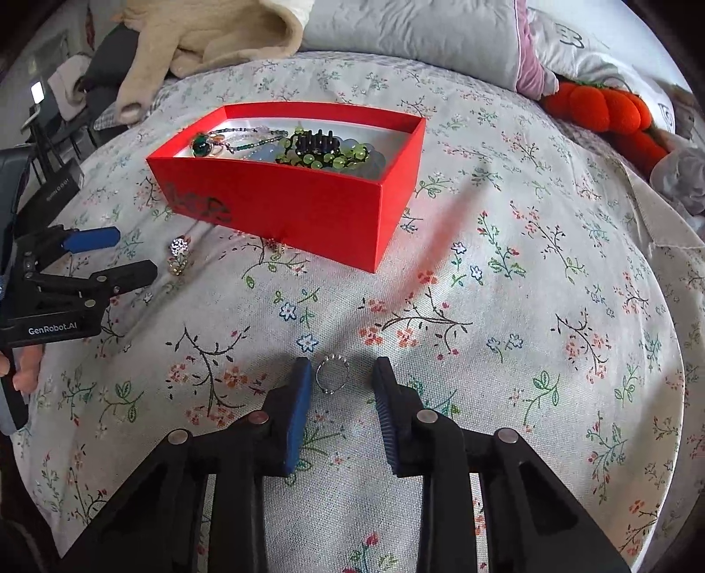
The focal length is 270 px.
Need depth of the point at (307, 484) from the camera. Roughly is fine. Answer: Measured from the camera, the point at (307, 484) is 4 in away.
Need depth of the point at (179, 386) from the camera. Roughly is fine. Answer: Measured from the camera, the point at (179, 386) is 4 in away.
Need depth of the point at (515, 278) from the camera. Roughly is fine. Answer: Measured from the camera, the point at (515, 278) is 6 in away.
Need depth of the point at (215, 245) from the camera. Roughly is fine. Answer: Measured from the camera, the point at (215, 245) is 6 in away.
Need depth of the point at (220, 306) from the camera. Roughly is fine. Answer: Measured from the camera, the point at (220, 306) is 5 in away.
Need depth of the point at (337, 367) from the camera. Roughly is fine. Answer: Measured from the camera, the point at (337, 367) is 5 in away.
